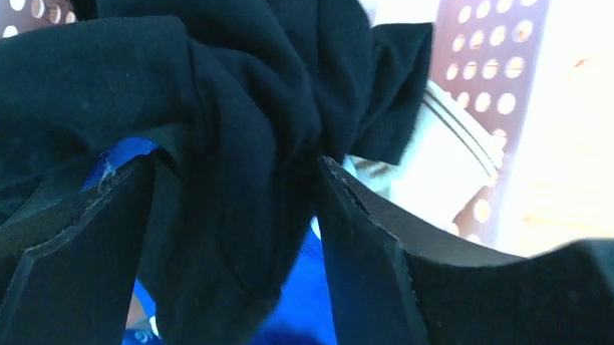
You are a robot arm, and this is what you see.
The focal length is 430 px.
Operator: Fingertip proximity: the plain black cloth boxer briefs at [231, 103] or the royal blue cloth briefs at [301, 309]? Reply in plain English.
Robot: The closer one is the plain black cloth boxer briefs.
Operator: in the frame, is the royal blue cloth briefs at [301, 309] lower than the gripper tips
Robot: Yes.
